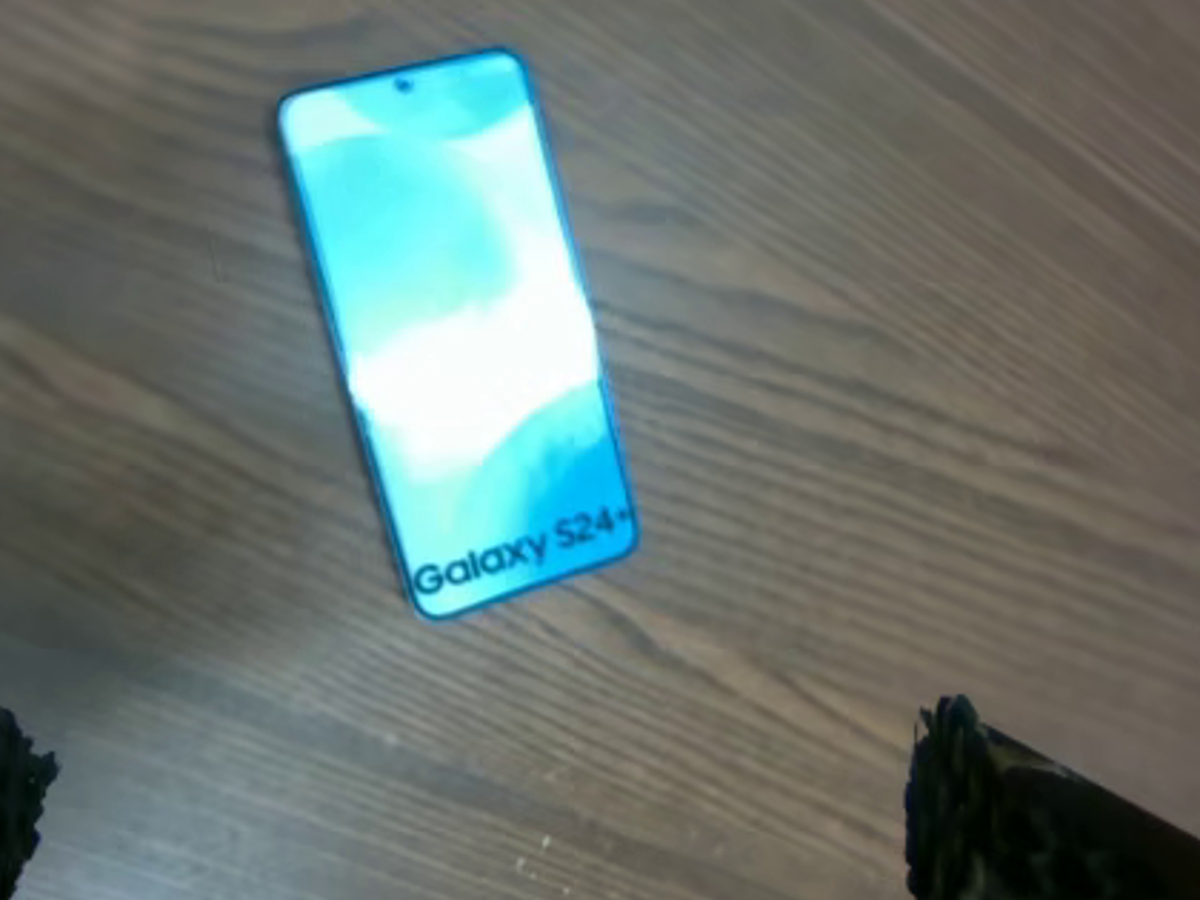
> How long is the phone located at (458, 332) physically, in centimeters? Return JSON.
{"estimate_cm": 16}
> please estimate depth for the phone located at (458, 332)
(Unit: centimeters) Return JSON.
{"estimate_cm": 27}
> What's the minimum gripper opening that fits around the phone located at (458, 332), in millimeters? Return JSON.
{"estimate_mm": 77}
